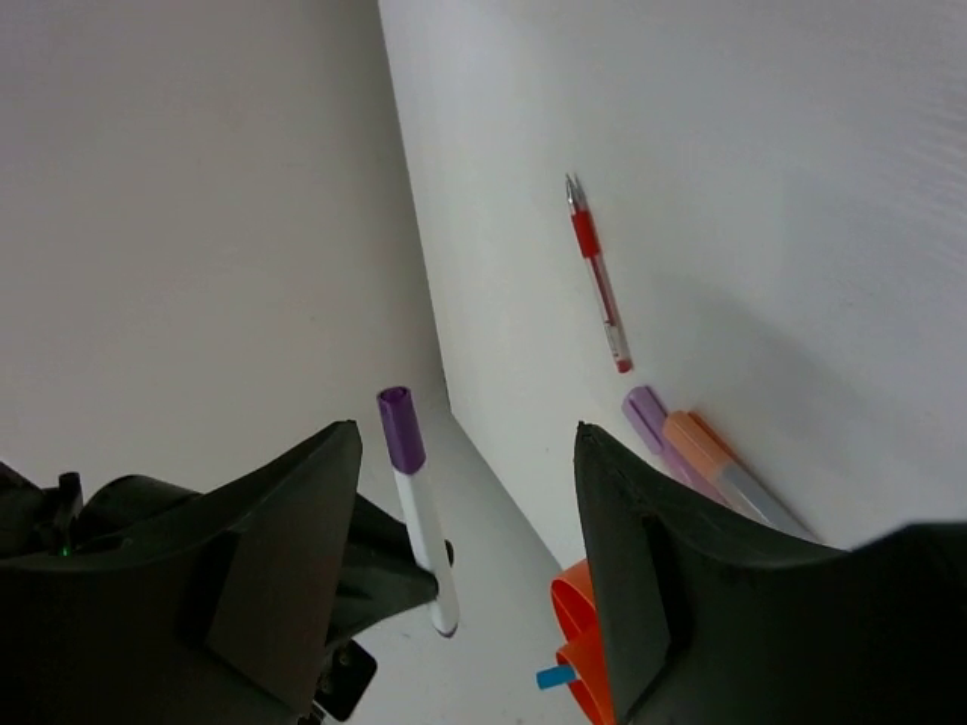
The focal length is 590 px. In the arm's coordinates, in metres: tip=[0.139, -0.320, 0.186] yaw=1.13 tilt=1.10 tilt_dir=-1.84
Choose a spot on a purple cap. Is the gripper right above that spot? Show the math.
Purple cap: pixel (402, 432)
Spot straight below the gripper: (941, 205)
Gap right in the image ≈ -0.032 m
Gap up in the image ≈ -0.049 m
Image right, in the arm's axes = (cos(yaw), sin(yaw)) = (cos(1.13), sin(1.13)) = (0.427, 0.904)
Image up, in the arm's axes = (-sin(yaw), cos(yaw)) = (-0.904, 0.427)
Move = gap right × image right + gap up × image up = -0.032 × (0.427, 0.904) + (-0.049) × (-0.904, 0.427) = (0.031, -0.050) m
Goal = tip + move = (0.139, -0.320) + (0.031, -0.050) = (0.170, -0.370) m
Distance to move = √(0.031² + (-0.050)²) = 0.059 m
Lined up (within 0.02 m)? 0.059 ≥ 0.02, so no
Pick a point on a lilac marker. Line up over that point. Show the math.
Lilac marker: pixel (650, 417)
Spot straight below the gripper: (941, 205)
Gap right in the image ≈ -0.046 m
Gap up in the image ≈ -0.216 m
Image right, in the arm's axes = (cos(yaw), sin(yaw)) = (cos(1.13), sin(1.13)) = (0.427, 0.904)
Image up, in the arm's axes = (-sin(yaw), cos(yaw)) = (-0.904, 0.427)
Move = gap right × image right + gap up × image up = -0.046 × (0.427, 0.904) + (-0.216) × (-0.904, 0.427) = (0.176, -0.134) m
Goal = tip + move = (0.139, -0.320) + (0.176, -0.134) = (0.315, -0.454) m
Distance to move = √(0.176² + (-0.134)²) = 0.221 m
Lined up before the move (within 0.02 m)? 0.221 ≥ 0.02, so no
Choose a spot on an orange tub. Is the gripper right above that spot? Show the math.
Orange tub: pixel (579, 627)
Spot straight below the gripper: (941, 205)
Gap right in the image ≈ 0.036 m (measured parallel to the ground, though from here the point appears left of the landing spot)
Gap up in the image ≈ -0.343 m
Image right, in the arm's axes = (cos(yaw), sin(yaw)) = (cos(1.13), sin(1.13)) = (0.427, 0.904)
Image up, in the arm's axes = (-sin(yaw), cos(yaw)) = (-0.904, 0.427)
Move = gap right × image right + gap up × image up = 0.036 × (0.427, 0.904) + (-0.343) × (-0.904, 0.427) = (0.325, -0.114) m
Goal = tip + move = (0.139, -0.320) + (0.325, -0.114) = (0.464, -0.434) m
Distance to move = √(0.325² + (-0.114)²) = 0.344 m
Lined up (within 0.02 m)? 0.344 ≥ 0.02, so no
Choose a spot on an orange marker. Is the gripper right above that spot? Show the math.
Orange marker: pixel (707, 453)
Spot straight below the gripper: (941, 205)
Gap right in the image ≈ -0.001 m
Gap up in the image ≈ -0.185 m
Image right, in the arm's axes = (cos(yaw), sin(yaw)) = (cos(1.13), sin(1.13)) = (0.427, 0.904)
Image up, in the arm's axes = (-sin(yaw), cos(yaw)) = (-0.904, 0.427)
Move = gap right × image right + gap up × image up = -0.001 × (0.427, 0.904) + (-0.185) × (-0.904, 0.427) = (0.167, -0.080) m
Goal = tip + move = (0.139, -0.320) + (0.167, -0.080) = (0.306, -0.400) m
Distance to move = √(0.167² + (-0.080)²) = 0.185 m
Lined up (within 0.02 m)? 0.185 ≥ 0.02, so no
